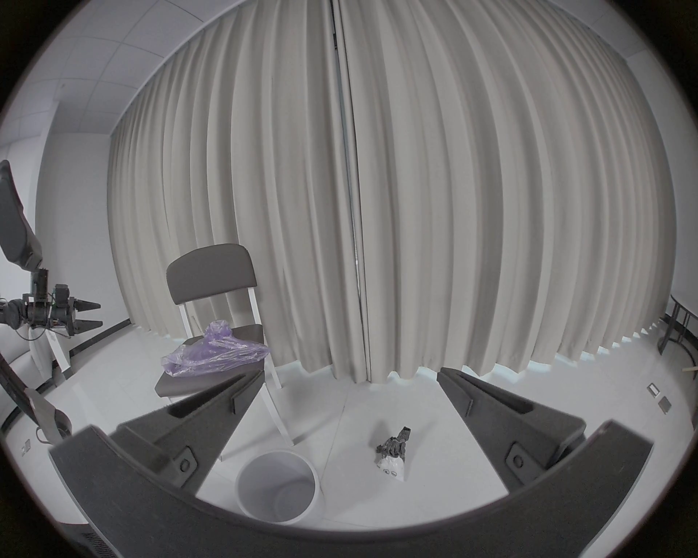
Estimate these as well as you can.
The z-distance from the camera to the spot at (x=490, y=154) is fifty-four centimetres.
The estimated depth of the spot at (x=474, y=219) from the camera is sixty-one centimetres.
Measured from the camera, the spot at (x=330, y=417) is seventy-five centimetres away.
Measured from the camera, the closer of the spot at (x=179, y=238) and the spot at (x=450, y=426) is the spot at (x=450, y=426).
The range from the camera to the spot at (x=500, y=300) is sixty-seven centimetres.
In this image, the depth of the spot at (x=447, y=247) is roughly seventy-two centimetres.
